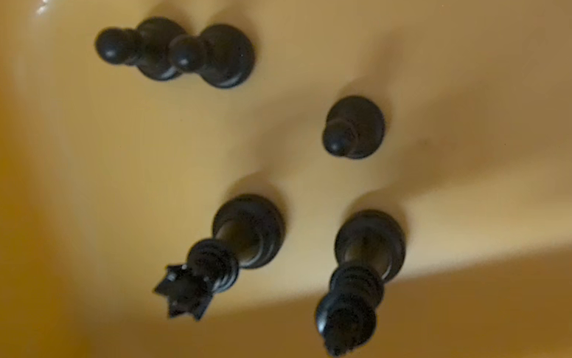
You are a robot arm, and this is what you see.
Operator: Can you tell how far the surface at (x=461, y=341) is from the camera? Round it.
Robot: 14 centimeters
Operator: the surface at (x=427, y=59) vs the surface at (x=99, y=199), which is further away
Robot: the surface at (x=99, y=199)
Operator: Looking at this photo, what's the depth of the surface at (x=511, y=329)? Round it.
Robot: 13 centimeters
